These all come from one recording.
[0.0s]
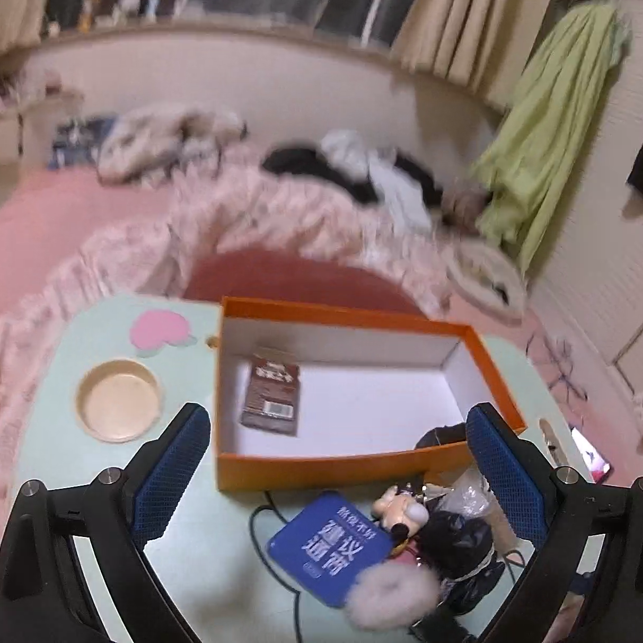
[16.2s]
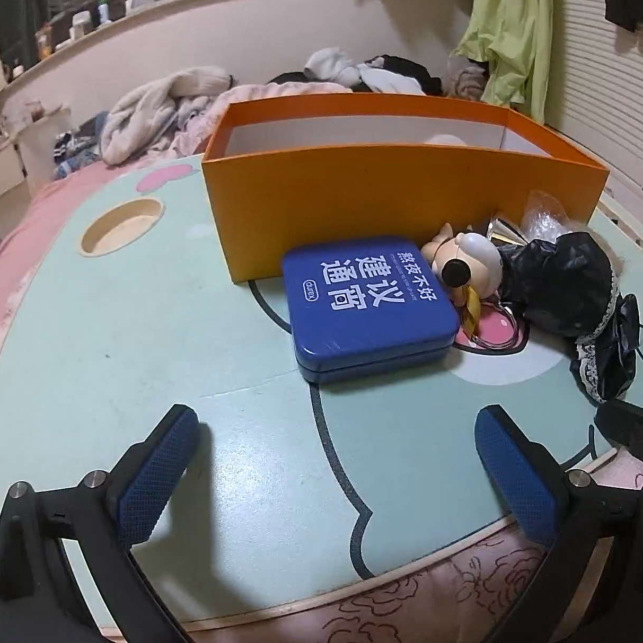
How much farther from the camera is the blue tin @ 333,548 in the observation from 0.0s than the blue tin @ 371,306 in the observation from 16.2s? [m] 0.041
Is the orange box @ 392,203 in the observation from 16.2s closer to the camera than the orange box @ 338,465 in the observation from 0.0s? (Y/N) Y
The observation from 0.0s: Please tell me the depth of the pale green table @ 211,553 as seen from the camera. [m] 0.156
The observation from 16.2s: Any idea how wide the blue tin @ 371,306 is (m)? 0.064
